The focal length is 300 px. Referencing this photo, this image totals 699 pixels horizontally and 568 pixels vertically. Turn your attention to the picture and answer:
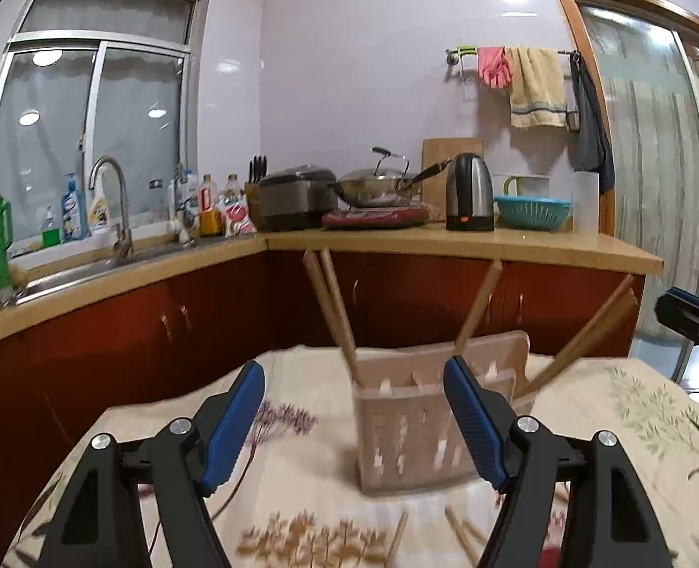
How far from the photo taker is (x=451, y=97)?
1.044 meters

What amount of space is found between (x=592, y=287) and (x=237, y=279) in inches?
37.64

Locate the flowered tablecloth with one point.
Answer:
[311,547]

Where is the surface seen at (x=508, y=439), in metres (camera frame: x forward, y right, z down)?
(0.069, 0.045, 0.044)

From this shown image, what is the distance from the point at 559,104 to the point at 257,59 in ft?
5.410

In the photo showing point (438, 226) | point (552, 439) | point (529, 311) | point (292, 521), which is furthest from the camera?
point (438, 226)

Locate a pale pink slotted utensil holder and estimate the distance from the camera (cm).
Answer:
(412, 435), 23.0 cm

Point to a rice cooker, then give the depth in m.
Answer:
(296, 201), 1.040 m

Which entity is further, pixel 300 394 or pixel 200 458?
pixel 300 394

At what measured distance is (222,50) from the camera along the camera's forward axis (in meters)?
1.193

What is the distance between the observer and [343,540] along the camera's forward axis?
0.205 metres

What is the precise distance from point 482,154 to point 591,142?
17.87 inches

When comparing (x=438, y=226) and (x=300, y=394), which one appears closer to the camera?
(x=300, y=394)

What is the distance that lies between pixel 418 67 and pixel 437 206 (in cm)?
65.7

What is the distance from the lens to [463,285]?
2.244 feet

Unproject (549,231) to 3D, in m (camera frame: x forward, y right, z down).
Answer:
(0.811, 0.644, -0.170)

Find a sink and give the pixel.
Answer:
[104,265]

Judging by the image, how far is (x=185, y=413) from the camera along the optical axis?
408 mm

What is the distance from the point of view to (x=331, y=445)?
0.339 metres

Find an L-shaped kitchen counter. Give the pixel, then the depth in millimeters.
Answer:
[449,243], 669 millimeters

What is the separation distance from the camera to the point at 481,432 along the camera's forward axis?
77mm

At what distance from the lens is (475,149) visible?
1.041m

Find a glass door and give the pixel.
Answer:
[657,201]
